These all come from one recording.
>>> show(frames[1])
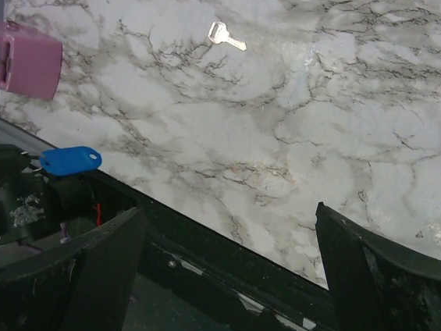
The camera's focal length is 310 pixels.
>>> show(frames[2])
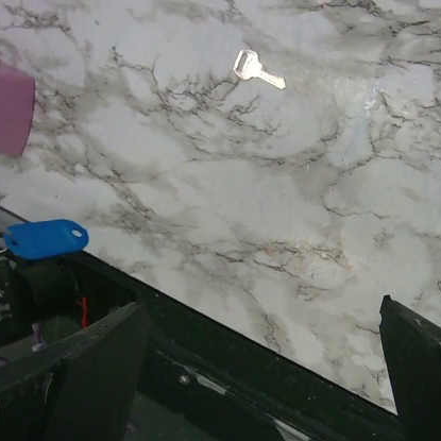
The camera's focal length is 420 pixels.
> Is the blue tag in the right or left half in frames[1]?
left
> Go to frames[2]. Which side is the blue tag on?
left
